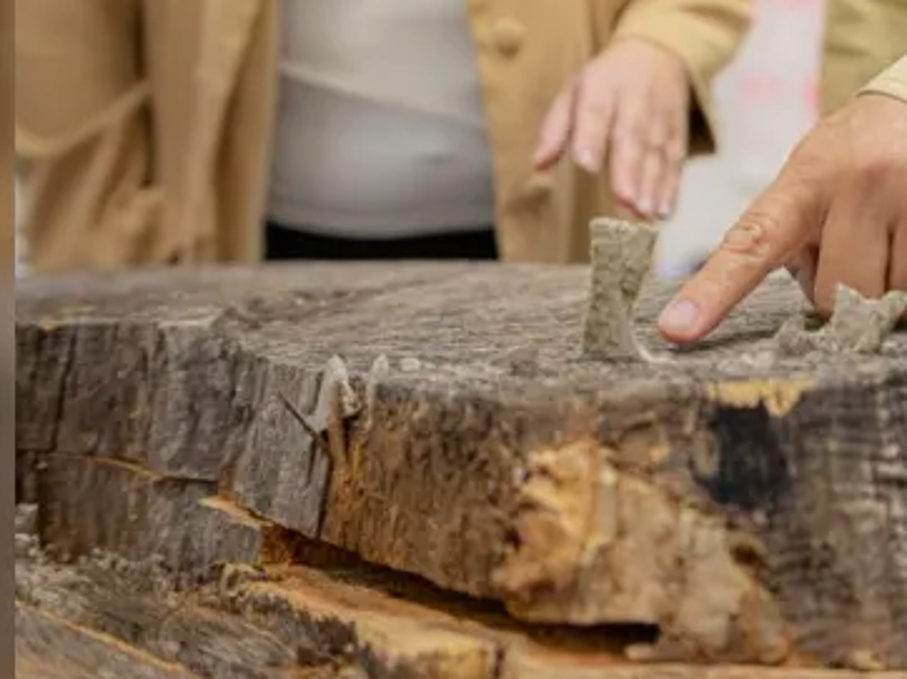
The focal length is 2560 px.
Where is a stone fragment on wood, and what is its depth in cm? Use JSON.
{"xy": [617, 289], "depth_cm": 116.0}
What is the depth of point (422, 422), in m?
1.122
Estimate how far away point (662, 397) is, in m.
1.080
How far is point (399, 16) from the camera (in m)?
1.874
